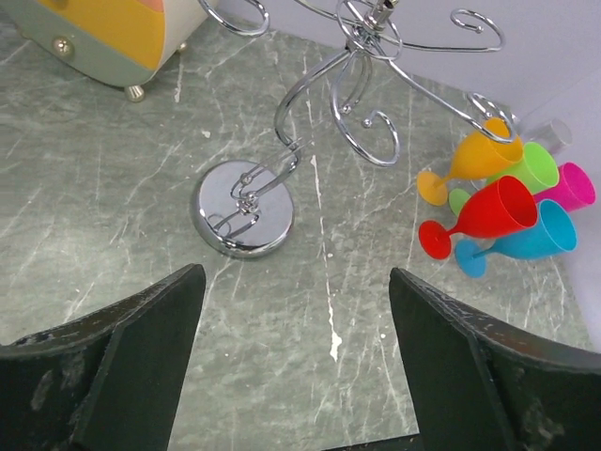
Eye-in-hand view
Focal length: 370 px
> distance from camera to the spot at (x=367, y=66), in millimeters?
290
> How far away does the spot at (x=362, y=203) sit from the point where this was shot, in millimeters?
623
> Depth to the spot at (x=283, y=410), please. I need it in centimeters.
45
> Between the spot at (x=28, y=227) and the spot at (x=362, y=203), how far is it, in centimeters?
47
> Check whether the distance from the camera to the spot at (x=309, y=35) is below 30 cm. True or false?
false
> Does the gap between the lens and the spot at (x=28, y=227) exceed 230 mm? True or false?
true
